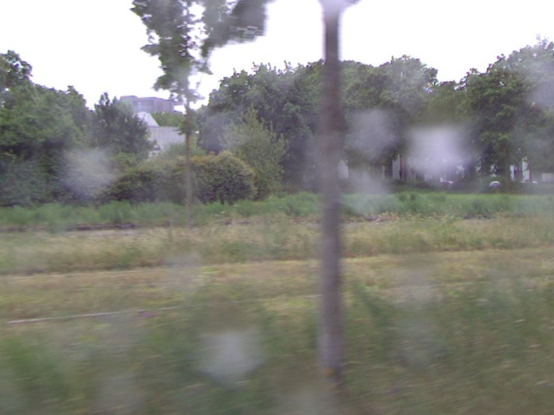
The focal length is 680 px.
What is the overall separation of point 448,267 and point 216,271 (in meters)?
3.59

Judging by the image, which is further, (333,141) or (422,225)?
(422,225)

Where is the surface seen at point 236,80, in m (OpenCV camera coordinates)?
(-2.84, -8.63, 47.36)

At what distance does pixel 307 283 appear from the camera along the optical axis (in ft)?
30.1

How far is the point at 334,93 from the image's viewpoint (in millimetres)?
3638

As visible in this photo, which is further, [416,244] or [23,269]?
[416,244]

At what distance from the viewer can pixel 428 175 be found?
2940 inches

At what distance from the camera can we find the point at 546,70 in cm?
4627

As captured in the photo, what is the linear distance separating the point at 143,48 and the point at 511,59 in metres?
42.0

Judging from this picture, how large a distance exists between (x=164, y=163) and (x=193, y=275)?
16.5 meters

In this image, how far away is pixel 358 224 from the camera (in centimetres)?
1518

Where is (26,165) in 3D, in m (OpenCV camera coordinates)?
(-8.52, -1.38, 22.71)

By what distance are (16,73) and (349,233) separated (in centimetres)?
2746

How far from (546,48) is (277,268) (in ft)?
144

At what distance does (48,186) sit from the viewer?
23.3m

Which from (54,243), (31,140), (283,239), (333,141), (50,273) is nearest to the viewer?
(333,141)

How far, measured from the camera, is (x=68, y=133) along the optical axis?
23815mm

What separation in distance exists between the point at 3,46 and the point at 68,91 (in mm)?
14923

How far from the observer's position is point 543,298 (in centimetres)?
694

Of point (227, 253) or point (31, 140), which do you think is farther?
point (31, 140)

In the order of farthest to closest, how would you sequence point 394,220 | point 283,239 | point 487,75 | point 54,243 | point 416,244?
1. point 487,75
2. point 394,220
3. point 416,244
4. point 283,239
5. point 54,243

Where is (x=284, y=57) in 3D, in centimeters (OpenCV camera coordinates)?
(52, -1068, 4999)

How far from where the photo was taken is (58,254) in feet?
36.7
